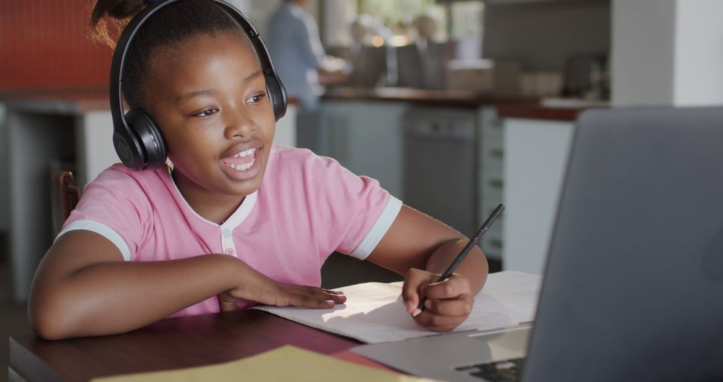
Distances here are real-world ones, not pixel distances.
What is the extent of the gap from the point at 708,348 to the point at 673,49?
2114mm

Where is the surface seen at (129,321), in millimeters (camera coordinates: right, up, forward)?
(-249, -140, 956)

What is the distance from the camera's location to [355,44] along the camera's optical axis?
6.19 metres

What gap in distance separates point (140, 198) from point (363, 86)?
4993mm

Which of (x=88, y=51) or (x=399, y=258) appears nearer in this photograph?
(x=399, y=258)

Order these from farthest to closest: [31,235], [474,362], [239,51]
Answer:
[31,235]
[239,51]
[474,362]

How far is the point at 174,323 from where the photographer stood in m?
0.99

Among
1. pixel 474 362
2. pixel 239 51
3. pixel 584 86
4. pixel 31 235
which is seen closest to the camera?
pixel 474 362

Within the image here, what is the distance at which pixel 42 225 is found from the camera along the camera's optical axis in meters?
3.75

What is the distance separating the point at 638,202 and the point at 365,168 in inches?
189

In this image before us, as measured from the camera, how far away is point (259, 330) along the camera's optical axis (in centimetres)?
94

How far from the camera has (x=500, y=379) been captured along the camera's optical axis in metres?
0.76

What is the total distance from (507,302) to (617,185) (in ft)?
1.72

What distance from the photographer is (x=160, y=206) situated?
48.9 inches

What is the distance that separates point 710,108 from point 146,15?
2.44ft

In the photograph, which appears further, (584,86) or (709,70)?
(584,86)

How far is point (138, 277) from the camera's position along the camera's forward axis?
0.99 m

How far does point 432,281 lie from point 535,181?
7.36ft

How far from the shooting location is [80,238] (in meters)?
1.06

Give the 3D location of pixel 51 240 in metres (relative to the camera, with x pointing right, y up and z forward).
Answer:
(-1.32, -0.21, 3.78)

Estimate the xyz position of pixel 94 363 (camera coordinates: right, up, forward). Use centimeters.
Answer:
(-25, -16, 84)

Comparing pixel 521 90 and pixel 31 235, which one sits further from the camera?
pixel 521 90

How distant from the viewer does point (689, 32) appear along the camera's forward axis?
2605 mm
